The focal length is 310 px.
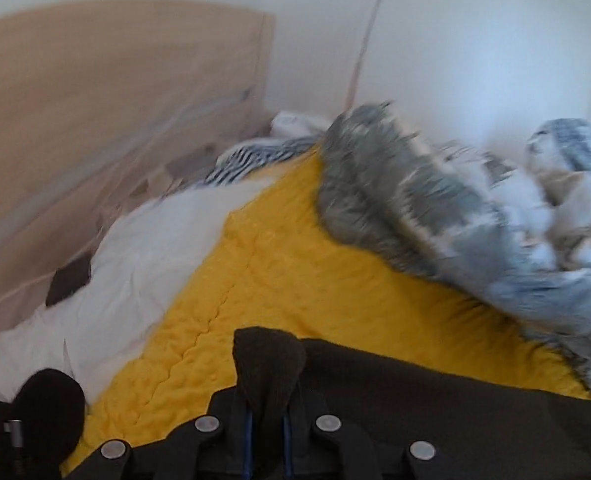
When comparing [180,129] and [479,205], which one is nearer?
[479,205]

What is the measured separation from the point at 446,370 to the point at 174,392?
0.328 m

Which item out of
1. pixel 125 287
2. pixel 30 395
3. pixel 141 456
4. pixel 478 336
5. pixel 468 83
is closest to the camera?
pixel 141 456

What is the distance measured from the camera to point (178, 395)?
24.1 cm

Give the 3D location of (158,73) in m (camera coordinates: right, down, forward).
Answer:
(-0.274, -0.365, 0.529)

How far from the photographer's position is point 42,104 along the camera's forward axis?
301 millimetres

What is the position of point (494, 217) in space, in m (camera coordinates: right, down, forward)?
(0.223, -0.033, 0.290)

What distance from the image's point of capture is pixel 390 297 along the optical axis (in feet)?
1.339

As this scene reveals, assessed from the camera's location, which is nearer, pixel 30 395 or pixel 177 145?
pixel 30 395

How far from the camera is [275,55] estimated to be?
97.8cm

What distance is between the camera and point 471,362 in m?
0.350

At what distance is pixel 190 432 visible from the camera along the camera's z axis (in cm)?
6.2

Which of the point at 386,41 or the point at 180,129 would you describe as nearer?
the point at 180,129

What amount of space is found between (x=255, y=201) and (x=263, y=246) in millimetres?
123

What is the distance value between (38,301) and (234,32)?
814 mm

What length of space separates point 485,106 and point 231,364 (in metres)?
1.044

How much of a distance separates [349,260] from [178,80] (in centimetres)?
55.4

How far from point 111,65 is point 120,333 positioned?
453mm

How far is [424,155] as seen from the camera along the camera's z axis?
415 millimetres

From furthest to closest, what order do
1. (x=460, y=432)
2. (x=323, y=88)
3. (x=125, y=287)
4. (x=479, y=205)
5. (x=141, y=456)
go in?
1. (x=323, y=88)
2. (x=125, y=287)
3. (x=479, y=205)
4. (x=460, y=432)
5. (x=141, y=456)

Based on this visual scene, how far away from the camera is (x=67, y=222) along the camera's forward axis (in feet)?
1.433

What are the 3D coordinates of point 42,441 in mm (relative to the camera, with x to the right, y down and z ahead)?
(-207, 156, 141)

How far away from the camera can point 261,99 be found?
3.533ft
